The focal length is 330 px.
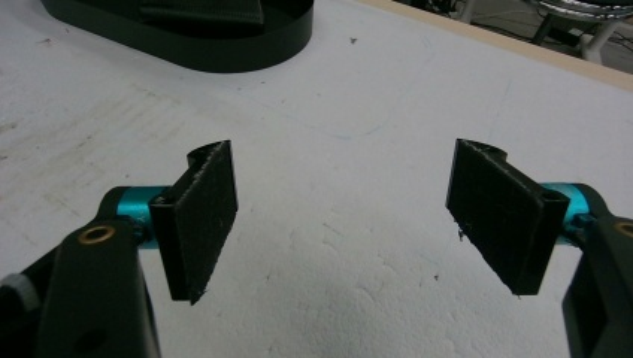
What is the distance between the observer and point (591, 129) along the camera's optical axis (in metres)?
0.242

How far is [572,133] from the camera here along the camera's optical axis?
238mm

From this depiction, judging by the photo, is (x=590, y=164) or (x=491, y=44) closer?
(x=590, y=164)

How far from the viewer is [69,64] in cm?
26.6

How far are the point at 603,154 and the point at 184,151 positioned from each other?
0.942 feet

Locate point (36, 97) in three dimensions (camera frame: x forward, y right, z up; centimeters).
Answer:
(23.8, -20.6, 6.0)

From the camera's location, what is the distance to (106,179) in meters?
0.194

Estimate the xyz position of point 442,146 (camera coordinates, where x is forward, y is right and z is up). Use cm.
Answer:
(22.3, 8.7, 2.2)

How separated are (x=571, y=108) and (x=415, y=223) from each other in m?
0.182

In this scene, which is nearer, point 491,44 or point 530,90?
point 530,90

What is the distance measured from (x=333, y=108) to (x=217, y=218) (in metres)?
0.167

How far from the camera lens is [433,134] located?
0.756ft

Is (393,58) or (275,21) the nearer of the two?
(393,58)

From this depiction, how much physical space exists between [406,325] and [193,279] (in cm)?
10.9

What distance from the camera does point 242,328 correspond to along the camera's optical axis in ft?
0.478

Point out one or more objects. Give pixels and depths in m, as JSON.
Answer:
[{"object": "tray", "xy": [224, 51], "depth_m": 0.251}]

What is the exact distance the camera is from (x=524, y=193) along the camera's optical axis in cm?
7.7

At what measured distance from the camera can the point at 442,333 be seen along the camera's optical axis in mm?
148
